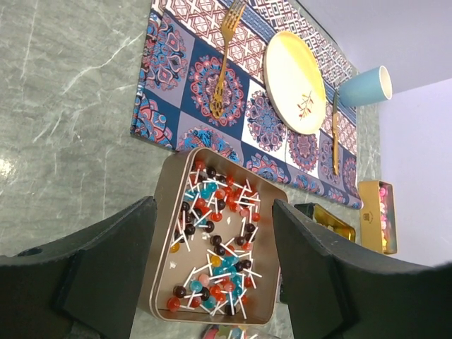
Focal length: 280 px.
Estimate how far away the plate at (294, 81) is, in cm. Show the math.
True size ≈ 20.5 cm
Edge pixels: (277, 33), (310, 133)
Apparent size = √((310 − 277)² + (133 − 33)²) = 105 px
Distance = focal length × true size ÷ apparent size = 280 × 20.5 ÷ 105 = 54.7 cm
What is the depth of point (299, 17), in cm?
60.6
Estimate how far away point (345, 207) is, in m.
0.660
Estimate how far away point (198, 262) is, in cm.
35.6
